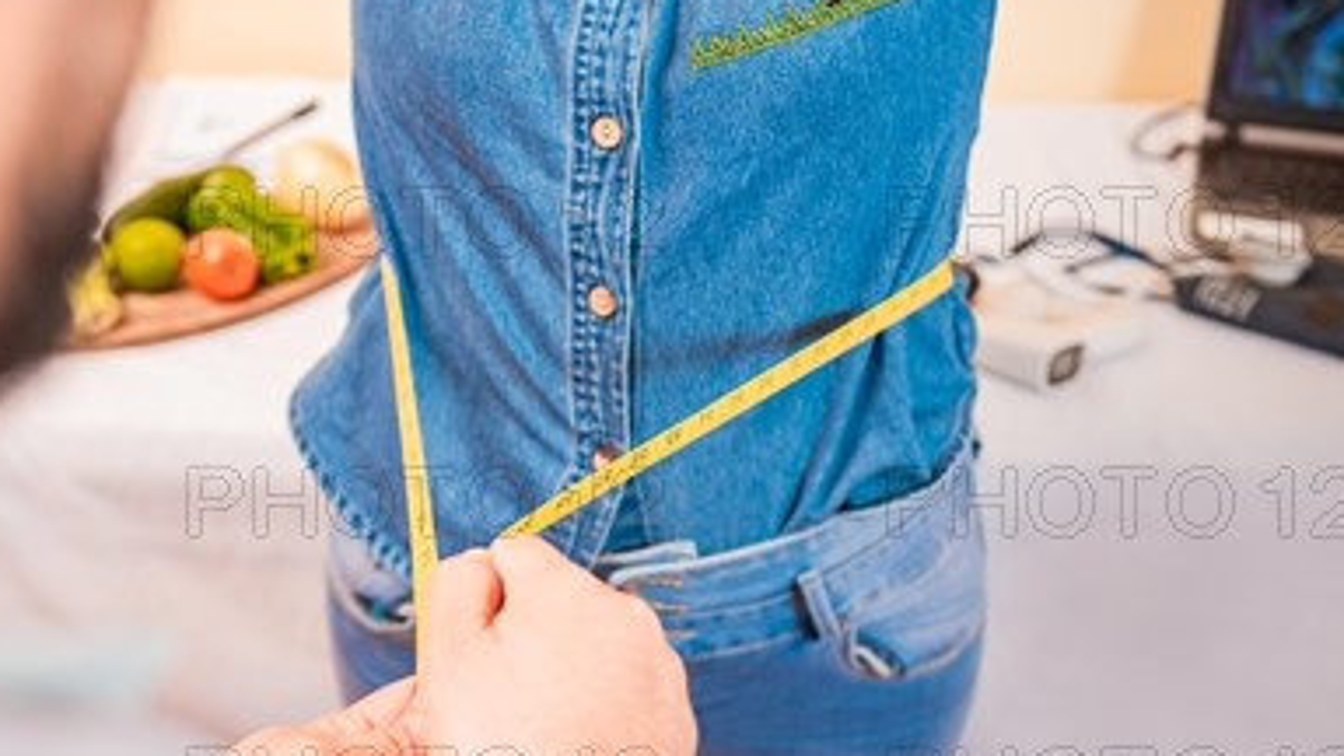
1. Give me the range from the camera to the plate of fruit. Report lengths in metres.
roughly 1.7 m
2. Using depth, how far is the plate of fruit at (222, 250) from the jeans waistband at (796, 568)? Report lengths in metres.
roughly 0.6 m
